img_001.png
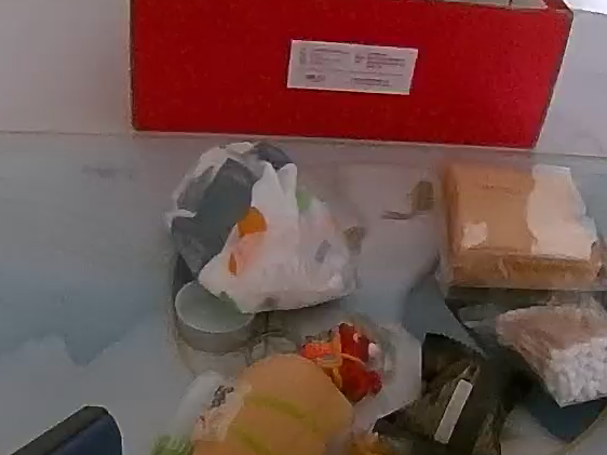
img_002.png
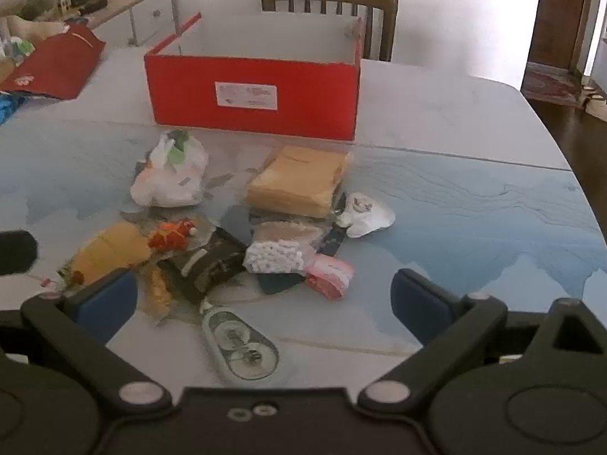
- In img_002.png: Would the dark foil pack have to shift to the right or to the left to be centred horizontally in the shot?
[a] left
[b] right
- [b] right
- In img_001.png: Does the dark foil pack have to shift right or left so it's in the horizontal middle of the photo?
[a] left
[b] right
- [a] left
